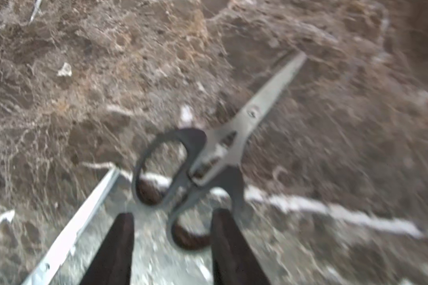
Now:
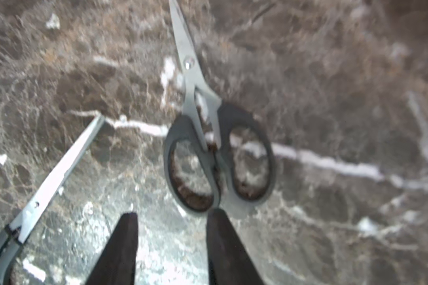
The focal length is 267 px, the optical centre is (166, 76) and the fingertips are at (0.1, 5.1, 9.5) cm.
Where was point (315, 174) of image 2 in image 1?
[348, 230]
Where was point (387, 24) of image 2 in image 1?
[411, 70]
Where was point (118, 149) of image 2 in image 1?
[134, 204]
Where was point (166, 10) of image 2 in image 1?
[181, 58]
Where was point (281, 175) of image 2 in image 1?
[311, 232]
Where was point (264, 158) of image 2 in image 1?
[292, 213]
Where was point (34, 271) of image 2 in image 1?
out of view
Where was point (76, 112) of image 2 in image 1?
[89, 164]
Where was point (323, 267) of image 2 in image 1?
out of view
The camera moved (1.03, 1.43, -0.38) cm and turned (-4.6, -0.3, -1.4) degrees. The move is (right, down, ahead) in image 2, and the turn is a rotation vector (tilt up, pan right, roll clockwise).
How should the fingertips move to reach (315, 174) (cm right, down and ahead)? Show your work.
In image 1: (348, 230)
Lens distortion: small, but non-square pixels can throw off triangulation
Depth ≈ 13.8 cm
Right of the camera ≈ 7.7 cm
Down from the camera ≈ 4.7 cm
Offset = (right, down, depth) - fingertips = (7.7, 4.7, 13.8) - (0.1, 5.1, 9.5) = (7.6, -0.4, 4.3) cm
Between the fingers? no
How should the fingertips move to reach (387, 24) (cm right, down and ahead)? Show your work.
In image 1: (411, 70)
Lens distortion: small
Without the rotation = (411, 70) rotated by (4.6, 0.3, 1.4) degrees = (415, 54)
Parallax in y = 54 - 24 = 30 px
Pixels from centre = 54 - 76 = -22 px
Depth = (focal length · move down - pixels from centre · move ahead) / parallax = (267 · 1.43 - (-22) · (-0.38)) / 30 = (381.81 - 8.36) / 30 = 373.45 / 30 = 12.4 cm
Right of the camera = (x - centre x) · depth / focal length = (387 - 166) · 12.4 / 267 = 10.3 cm
Down from the camera = (y - centre y) · depth / focal length = (24 - 76) · 12.4 / 267 = -2.4 cm
Offset = (right, down, depth) - fingertips = (10.3, -2.4, 12.4) - (0.1, 5.1, 9.5) = (10.2, -7.5, 2.9) cm
Between the fingers? no
